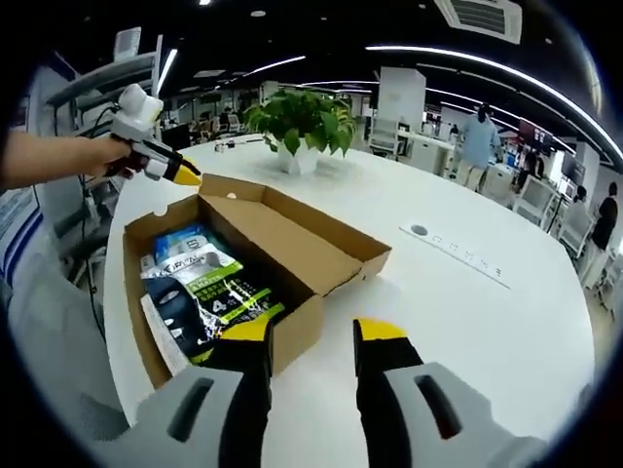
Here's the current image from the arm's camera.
Please tell me the depth of pixel 455,115 as seen from the camera. Measure in millimeters. Digits only.
4294
Please tell me the depth of the potted green plant located at 302,122 as seen from the camera. Measure in millimeters. Digits only.
546
Please tell me the depth of pixel 236,129 as seen from the camera. Measure in millimeters. Digits only.
4508
Please tell me the depth of the brown cardboard shoe box located at 292,336 as seen from the camera. Measure in millimeters. Digits only.
153
Please tell me the depth of pixel 431,261 as seen from the camera. Measure in millimeters. Digits only.
326
Please tell me the depth of pixel 169,202 as seen from the camera. Measure in millimeters. Digits only.
500
Please report the distance between the lens and pixel 274,218. Measure in millimeters. Digits only.
352
How much is the distance from the potted green plant located at 302,122 to pixel 455,115 in millimeters? Digits only.
6475
